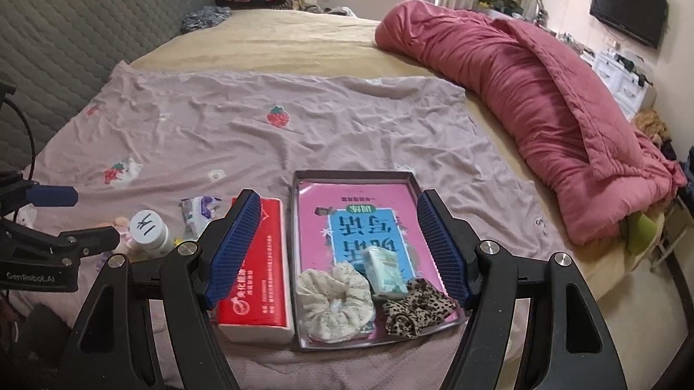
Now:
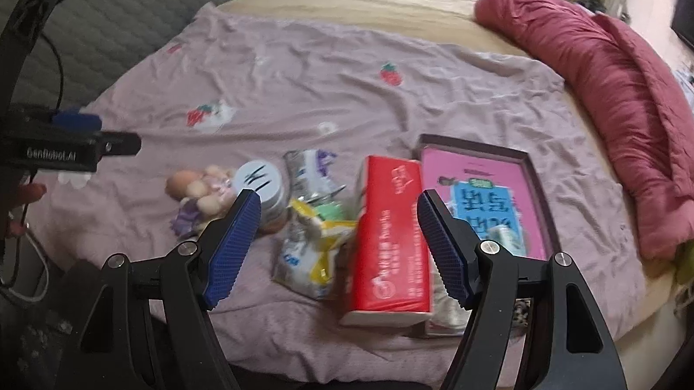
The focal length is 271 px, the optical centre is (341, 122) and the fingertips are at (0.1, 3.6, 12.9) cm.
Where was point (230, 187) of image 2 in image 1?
[134, 233]
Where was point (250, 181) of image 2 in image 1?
[141, 226]
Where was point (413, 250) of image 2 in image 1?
[266, 275]
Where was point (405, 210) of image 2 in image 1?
[262, 241]
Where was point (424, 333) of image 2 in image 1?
[302, 347]
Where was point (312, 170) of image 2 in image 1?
[197, 215]
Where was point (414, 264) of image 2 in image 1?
[267, 286]
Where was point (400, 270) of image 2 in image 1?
[254, 291]
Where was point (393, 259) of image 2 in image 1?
[248, 282]
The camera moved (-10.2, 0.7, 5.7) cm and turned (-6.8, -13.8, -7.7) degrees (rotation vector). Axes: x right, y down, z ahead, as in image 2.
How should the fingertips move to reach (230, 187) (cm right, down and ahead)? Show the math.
Match in image 1: (134, 233)
Lens distortion: too large to triangulate
Depth ~ 29.4 cm
Right of the camera ~ -13.0 cm
Down from the camera ~ 7.7 cm
From the fingertips = (right, down, depth) - fingertips = (-13.0, 7.7, 29.4) - (0.1, 3.6, 12.9) = (-13.1, 4.1, 16.5) cm
Would the fingertips close on that exact spot? no
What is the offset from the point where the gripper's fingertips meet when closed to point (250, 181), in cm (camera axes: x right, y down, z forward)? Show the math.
Match in image 1: (141, 226)
Lens distortion: too large to triangulate
Depth ~ 25.4 cm
Right of the camera ~ -9.0 cm
Down from the camera ~ 5.9 cm
From the fingertips = (right, down, depth) - fingertips = (-9.0, 5.9, 25.4) - (0.1, 3.6, 12.9) = (-9.1, 2.3, 12.5) cm
Would the fingertips close on that exact spot? no
